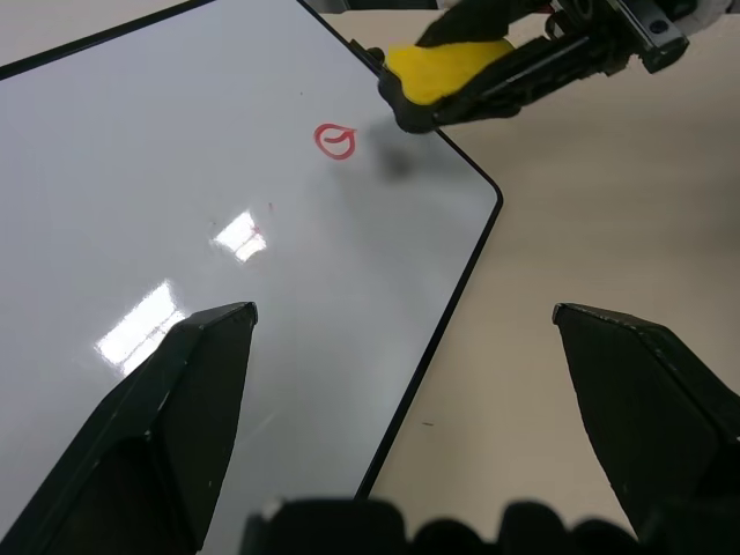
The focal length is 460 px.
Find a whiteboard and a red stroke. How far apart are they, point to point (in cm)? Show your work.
Whiteboard: pixel (178, 184), depth ~ 18.0 cm
Red stroke: pixel (345, 133), depth ~ 24.2 cm
Offset across the image ~ 7.4 cm
Depth offset = 24.2 - 18.0 = 6.2 cm
Straight-line distance = sqrt(offset across the image**2 + depth offset**2) = sqrt(7.4**2 + 6.2**2) = 9.7 cm
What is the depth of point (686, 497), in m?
0.064
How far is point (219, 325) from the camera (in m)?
0.083
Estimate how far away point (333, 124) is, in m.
0.241
